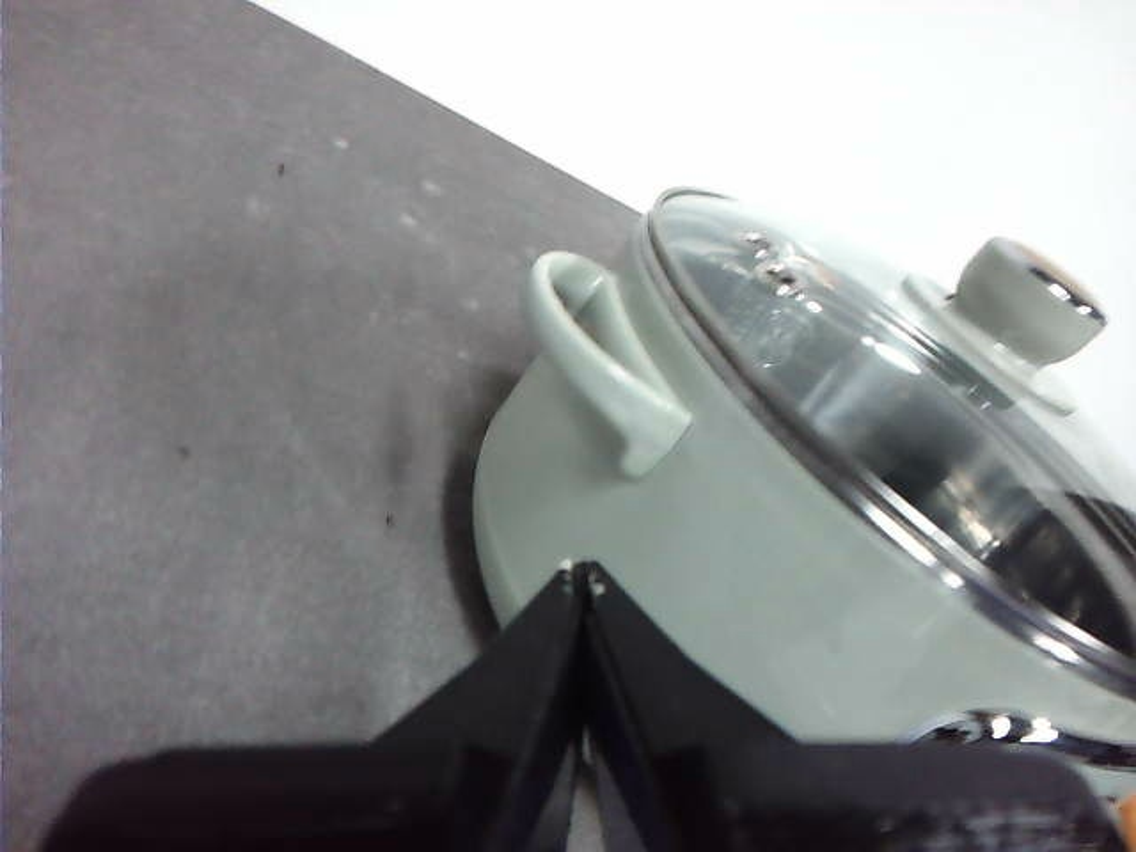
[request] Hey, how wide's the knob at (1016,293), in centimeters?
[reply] 2.9 cm
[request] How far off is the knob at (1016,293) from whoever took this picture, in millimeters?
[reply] 256 mm
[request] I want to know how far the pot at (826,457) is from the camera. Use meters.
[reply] 0.194 m
